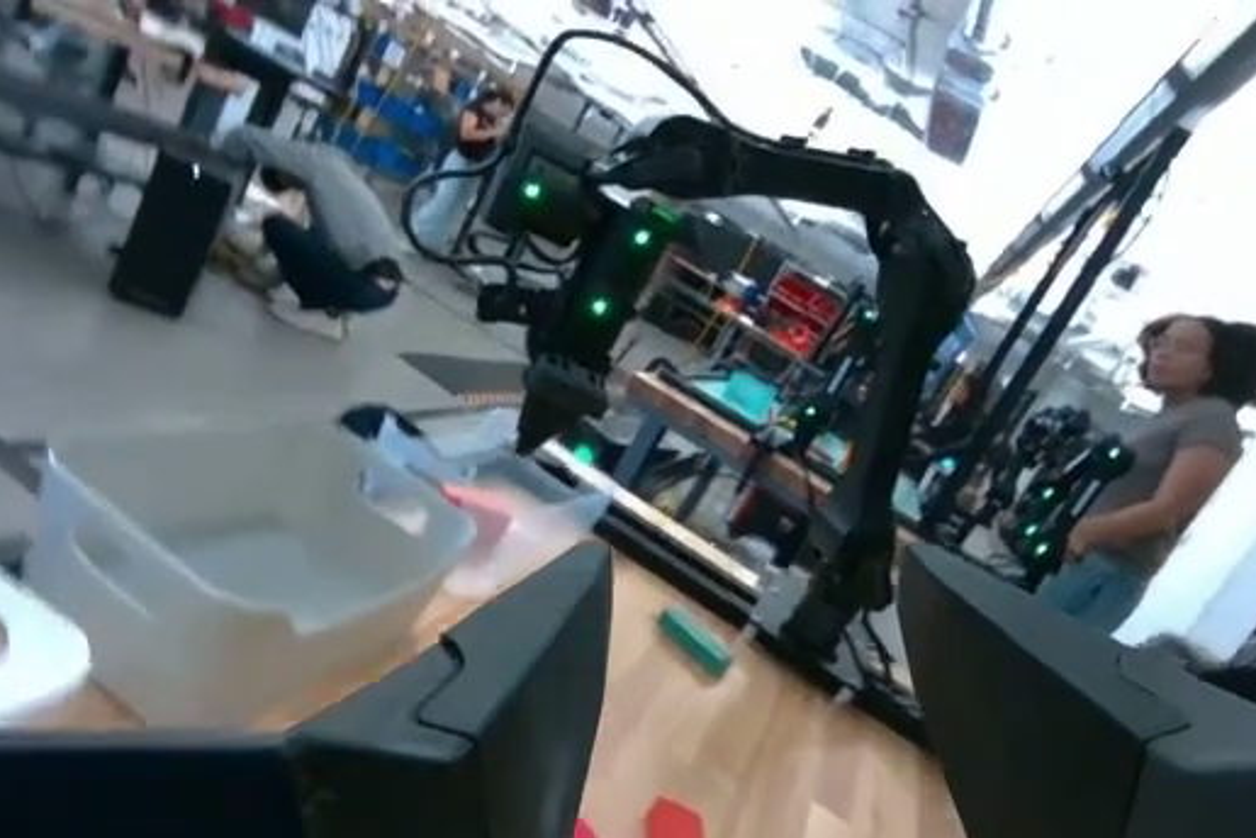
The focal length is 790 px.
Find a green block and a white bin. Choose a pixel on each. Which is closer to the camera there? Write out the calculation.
Green block: at (682, 629), depth ≈ 69.0 cm
White bin: at (222, 522), depth ≈ 47.6 cm
Compare the depths: 47.6 < 69.0
Closer to the camera: white bin
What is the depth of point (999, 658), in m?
0.080
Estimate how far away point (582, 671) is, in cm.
8.3
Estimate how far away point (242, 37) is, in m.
3.844
